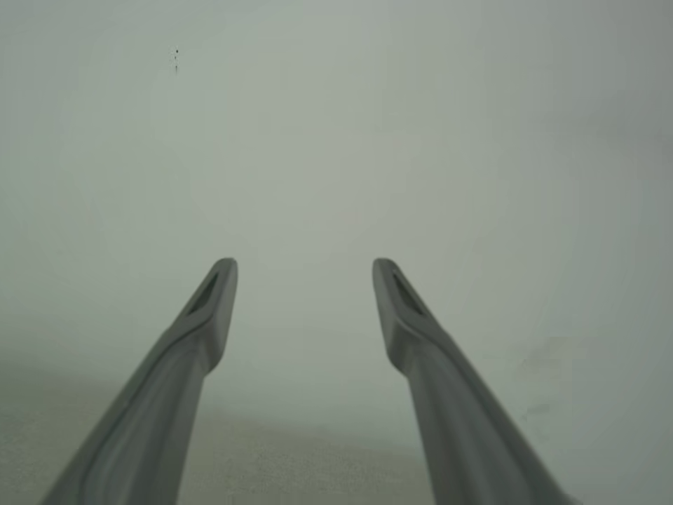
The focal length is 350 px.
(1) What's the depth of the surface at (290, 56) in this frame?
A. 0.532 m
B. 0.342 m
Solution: A.
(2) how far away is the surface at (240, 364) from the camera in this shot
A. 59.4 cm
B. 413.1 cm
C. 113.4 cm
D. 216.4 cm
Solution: A.
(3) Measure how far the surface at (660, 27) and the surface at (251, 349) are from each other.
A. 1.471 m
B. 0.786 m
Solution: B.
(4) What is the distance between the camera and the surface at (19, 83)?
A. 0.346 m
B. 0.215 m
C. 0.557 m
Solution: C.
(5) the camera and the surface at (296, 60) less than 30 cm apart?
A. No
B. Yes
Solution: A.
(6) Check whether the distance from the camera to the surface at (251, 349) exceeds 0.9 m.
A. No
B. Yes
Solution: A.
